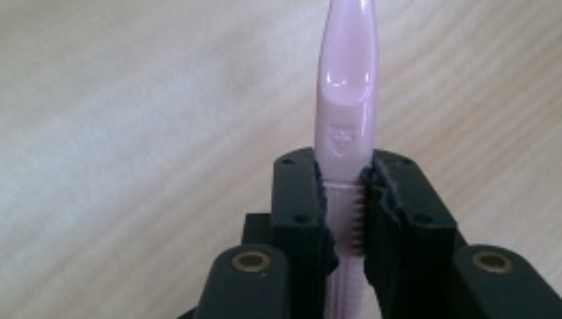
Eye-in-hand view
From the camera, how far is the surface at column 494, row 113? 7.1in.
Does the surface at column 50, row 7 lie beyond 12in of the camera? No.
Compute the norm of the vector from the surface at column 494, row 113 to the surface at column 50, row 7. 6.4in.
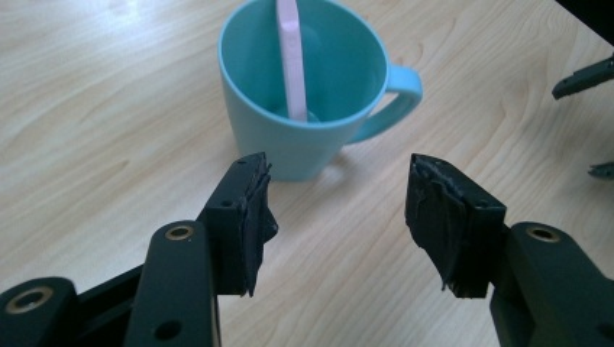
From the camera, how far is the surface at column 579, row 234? 10.6in.
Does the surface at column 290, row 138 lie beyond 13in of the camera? No.
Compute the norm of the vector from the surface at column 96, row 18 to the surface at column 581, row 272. 13.3in.
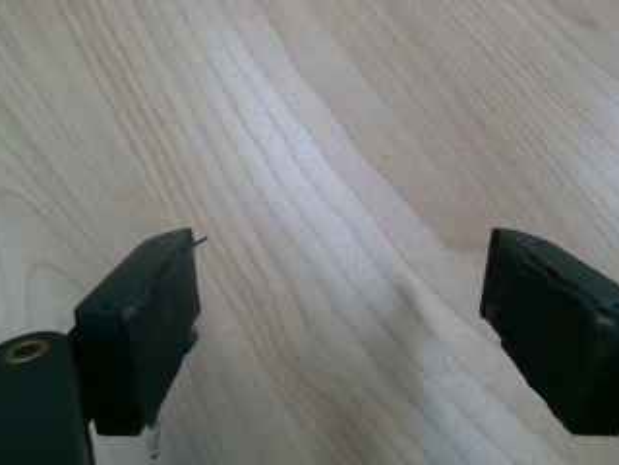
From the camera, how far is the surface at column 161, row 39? 6.2in.
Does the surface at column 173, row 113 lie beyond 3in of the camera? Yes.
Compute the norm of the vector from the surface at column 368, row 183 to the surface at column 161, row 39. 3.8in.
